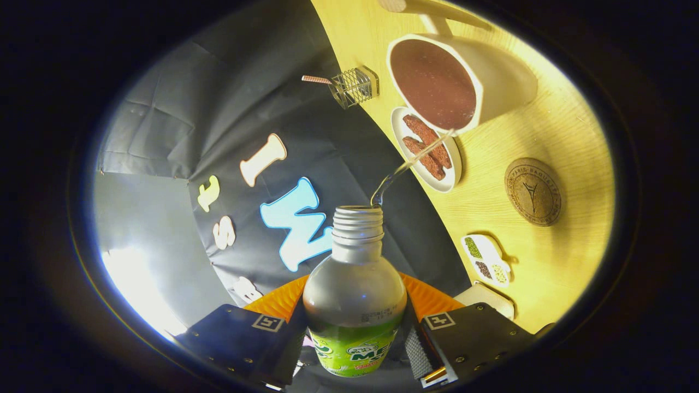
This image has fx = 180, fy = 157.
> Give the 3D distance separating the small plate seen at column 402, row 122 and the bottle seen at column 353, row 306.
38.3 cm
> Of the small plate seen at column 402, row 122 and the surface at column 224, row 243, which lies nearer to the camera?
The small plate seen at column 402, row 122
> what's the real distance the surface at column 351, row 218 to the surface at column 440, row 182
31.1 cm
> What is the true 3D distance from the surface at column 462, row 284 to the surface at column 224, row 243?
115.6 cm
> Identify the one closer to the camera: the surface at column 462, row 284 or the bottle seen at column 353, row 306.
The bottle seen at column 353, row 306
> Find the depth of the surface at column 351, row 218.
9.4 cm
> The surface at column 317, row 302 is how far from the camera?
8.6 cm
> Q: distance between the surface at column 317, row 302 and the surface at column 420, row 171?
39.6 cm
